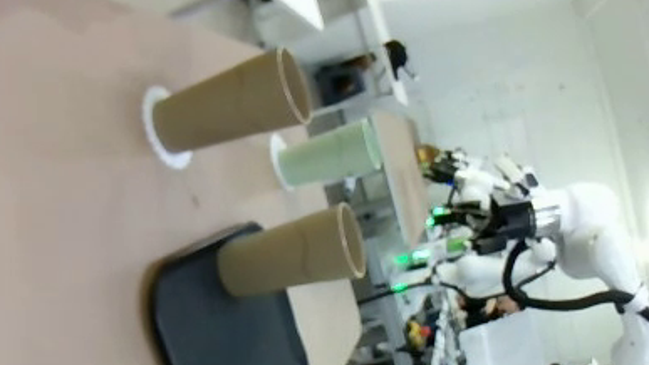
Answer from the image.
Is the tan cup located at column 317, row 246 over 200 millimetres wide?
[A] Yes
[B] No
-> [B] No
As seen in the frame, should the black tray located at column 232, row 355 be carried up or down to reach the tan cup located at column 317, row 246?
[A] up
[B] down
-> [A] up
